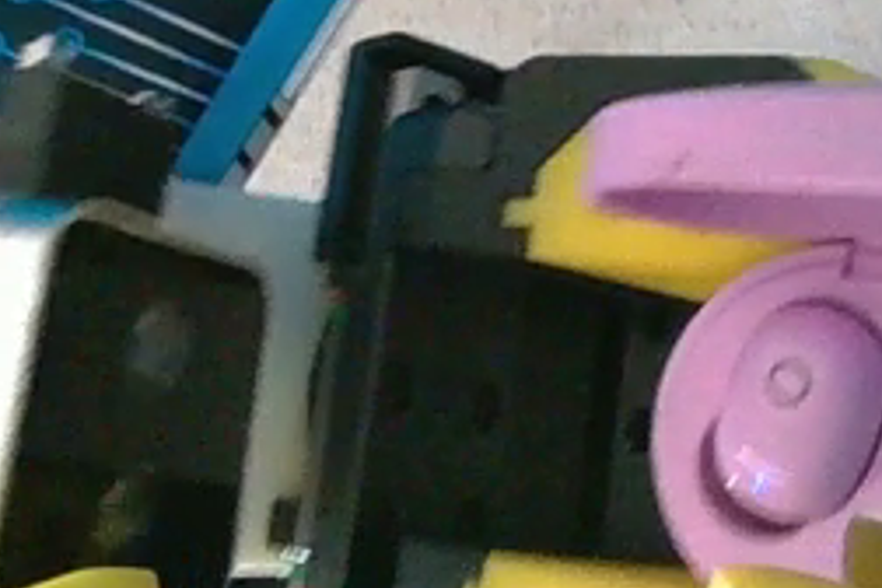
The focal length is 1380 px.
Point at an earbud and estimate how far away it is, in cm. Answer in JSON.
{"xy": [813, 379], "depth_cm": 13.5}
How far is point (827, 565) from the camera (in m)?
0.133
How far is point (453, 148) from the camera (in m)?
0.178
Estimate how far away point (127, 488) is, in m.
0.141
